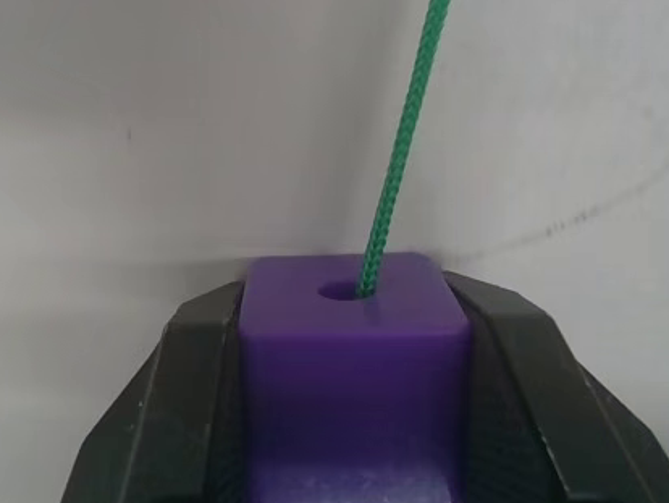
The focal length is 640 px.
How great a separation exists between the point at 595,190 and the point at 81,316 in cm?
8.3

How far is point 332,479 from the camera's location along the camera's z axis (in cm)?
8.1

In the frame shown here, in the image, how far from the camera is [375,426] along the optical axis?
79mm

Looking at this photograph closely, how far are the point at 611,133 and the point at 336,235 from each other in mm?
42

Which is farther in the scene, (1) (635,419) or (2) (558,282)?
(2) (558,282)

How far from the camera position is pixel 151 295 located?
0.103m

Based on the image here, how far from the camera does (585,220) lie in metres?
0.099

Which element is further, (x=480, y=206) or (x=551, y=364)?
(x=480, y=206)

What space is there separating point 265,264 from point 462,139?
0.110 ft

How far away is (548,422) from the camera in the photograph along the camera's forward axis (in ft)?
0.210

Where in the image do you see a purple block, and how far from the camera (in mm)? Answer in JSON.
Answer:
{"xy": [353, 380], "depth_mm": 77}

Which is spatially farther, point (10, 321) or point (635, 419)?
point (10, 321)

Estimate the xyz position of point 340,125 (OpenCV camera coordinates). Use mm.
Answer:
(1, -18, 94)

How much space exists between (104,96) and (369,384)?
0.182 ft

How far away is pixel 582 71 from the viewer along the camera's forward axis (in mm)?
91

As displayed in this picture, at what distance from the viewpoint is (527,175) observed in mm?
96

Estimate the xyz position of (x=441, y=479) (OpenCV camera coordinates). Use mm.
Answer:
(13, 28, 81)

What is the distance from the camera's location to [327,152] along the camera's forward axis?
0.095 meters
